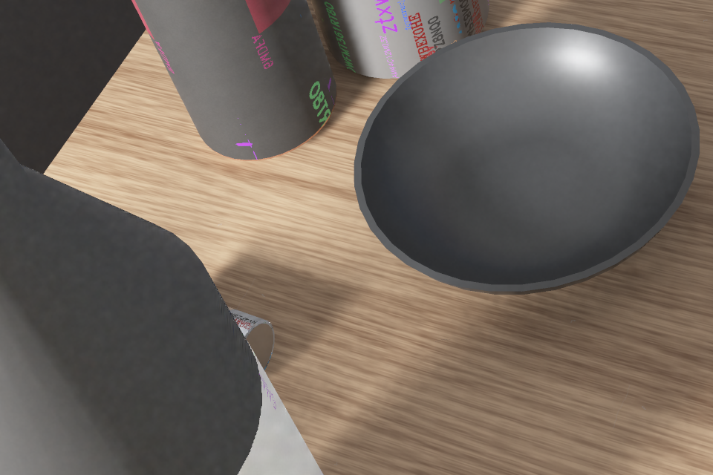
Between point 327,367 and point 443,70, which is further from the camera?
point 443,70

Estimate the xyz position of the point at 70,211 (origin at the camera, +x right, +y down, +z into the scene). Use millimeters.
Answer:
(-59, -5, 275)

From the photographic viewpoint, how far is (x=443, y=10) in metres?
0.56

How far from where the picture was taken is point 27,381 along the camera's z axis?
0.888 feet

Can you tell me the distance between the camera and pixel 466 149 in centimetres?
55.3

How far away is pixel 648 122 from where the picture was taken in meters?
0.53

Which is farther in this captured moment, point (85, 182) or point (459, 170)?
point (85, 182)

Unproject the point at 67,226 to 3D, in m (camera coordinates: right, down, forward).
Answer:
(-0.059, -0.002, 0.271)

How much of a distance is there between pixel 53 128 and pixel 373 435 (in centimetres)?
45.4

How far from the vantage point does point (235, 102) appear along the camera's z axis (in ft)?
1.79

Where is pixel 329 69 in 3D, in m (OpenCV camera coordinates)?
(-0.012, -0.074, 0.581)

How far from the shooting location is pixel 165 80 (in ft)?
2.06

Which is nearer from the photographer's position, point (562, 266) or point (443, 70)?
point (562, 266)

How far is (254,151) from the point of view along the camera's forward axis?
572mm

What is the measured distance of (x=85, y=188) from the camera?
0.60 meters

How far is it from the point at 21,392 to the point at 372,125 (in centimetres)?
28.7

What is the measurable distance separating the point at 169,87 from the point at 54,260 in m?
0.37

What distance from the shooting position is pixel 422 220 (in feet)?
1.74

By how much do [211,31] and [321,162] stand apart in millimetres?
87

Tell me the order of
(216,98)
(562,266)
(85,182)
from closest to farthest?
(562,266) < (216,98) < (85,182)

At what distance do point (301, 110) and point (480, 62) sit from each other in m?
0.08

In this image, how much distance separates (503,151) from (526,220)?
3.8cm

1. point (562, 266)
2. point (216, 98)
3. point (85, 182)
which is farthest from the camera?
point (85, 182)
